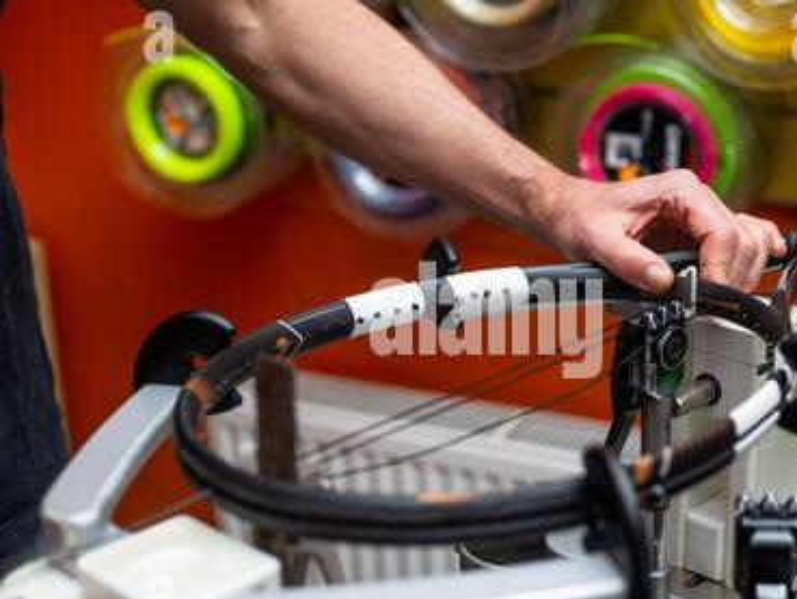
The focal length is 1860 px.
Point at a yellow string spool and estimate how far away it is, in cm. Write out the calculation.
Pixel: (193, 132)
Edges: (109, 74), (275, 184)
Size in pixels = √((275 - 109)² + (184 - 74)²) = 199 px
Actual size ≈ 15.0 cm
Distance from the camera = focal length · actual size / size in pixels = 1860 · 15.0 / 199 = 140.2 cm
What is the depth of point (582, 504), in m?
0.734
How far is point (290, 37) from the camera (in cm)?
101.2
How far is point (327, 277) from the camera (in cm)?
146.5
